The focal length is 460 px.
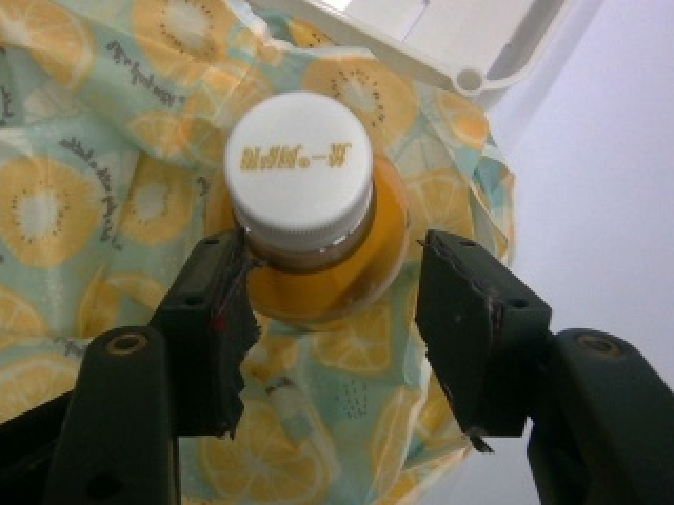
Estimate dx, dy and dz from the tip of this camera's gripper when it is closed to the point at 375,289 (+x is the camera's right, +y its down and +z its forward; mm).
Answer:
(11, 2, 0)

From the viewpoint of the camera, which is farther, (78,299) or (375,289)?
(78,299)

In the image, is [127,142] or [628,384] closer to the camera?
[628,384]

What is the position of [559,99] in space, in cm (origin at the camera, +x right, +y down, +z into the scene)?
(12.7, -8.9, 27.7)

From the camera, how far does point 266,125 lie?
0.297 ft

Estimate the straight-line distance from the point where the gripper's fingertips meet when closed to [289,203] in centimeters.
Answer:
3.2

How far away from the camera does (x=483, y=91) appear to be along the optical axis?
0.23 meters

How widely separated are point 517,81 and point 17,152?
0.23 m

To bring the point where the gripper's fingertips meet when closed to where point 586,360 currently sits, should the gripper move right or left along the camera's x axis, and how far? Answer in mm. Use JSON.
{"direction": "right", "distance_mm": 37}

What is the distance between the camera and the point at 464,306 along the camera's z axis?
86mm

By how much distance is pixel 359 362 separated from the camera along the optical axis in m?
0.20

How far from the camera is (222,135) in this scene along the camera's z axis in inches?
7.51

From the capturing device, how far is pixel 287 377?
0.19 m

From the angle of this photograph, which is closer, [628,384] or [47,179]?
[628,384]

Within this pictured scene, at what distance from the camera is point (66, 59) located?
0.17 m

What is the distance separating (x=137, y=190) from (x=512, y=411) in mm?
207

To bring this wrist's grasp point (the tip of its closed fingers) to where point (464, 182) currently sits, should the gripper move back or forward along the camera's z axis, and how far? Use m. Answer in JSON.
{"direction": "forward", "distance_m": 0.074}

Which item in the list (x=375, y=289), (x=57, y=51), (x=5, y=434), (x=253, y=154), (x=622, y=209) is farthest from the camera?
(x=622, y=209)

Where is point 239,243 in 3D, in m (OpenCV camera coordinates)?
(-0.022, -0.002, 0.098)

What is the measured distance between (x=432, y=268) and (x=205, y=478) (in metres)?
0.11

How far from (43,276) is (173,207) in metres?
0.07

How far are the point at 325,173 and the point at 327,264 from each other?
2.0cm

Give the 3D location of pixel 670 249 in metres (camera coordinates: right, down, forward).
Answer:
(0.179, -0.002, 0.264)

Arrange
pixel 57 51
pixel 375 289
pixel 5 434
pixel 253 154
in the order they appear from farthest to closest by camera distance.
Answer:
pixel 57 51
pixel 375 289
pixel 253 154
pixel 5 434

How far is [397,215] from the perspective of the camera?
0.359ft

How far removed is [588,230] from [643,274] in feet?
0.12

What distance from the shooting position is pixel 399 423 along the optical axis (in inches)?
7.37
